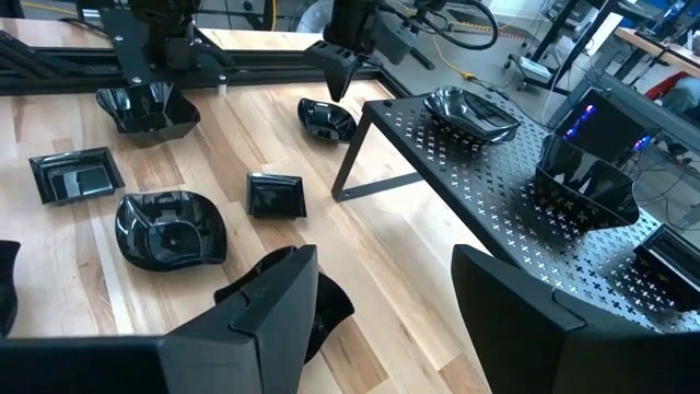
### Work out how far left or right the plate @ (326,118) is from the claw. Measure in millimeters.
Close to 55 millimeters to the left.

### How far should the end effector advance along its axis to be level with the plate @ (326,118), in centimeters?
About 42.2 centimeters along the axis.

